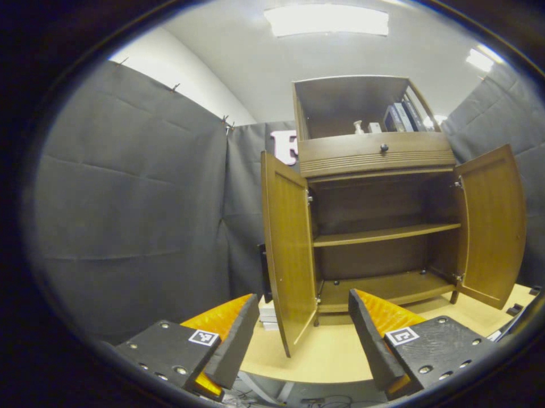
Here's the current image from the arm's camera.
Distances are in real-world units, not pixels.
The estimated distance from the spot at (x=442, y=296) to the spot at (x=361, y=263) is 45 centimeters.
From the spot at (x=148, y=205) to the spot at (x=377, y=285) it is 106 centimeters.
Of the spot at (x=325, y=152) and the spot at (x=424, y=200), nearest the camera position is the spot at (x=325, y=152).
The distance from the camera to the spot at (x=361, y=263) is 74 centimeters.
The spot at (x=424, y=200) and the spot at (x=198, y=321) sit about 98 centimeters from each other.
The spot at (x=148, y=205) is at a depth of 67 centimeters.
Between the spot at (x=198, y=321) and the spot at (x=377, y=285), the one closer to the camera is the spot at (x=198, y=321).
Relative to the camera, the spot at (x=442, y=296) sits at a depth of 40 centimeters.
